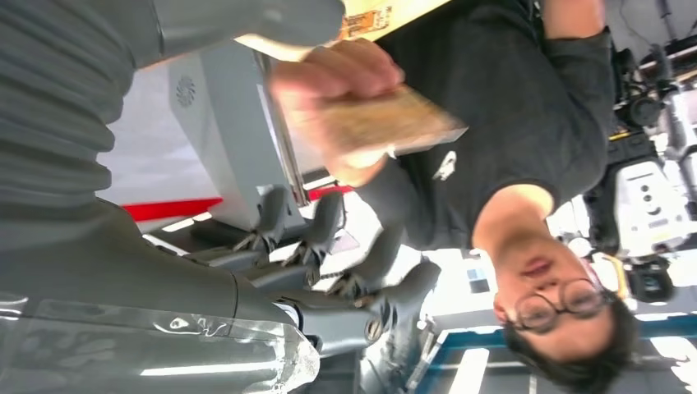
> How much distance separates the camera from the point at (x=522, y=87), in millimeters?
Around 535 mm
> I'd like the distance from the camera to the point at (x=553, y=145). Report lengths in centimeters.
Around 54.0 cm
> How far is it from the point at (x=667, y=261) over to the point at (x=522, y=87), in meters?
Around 1.443 m
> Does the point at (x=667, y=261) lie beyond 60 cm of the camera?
Yes
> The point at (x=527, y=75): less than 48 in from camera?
Yes
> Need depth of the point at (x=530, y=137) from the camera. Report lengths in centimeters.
Around 53.4 cm
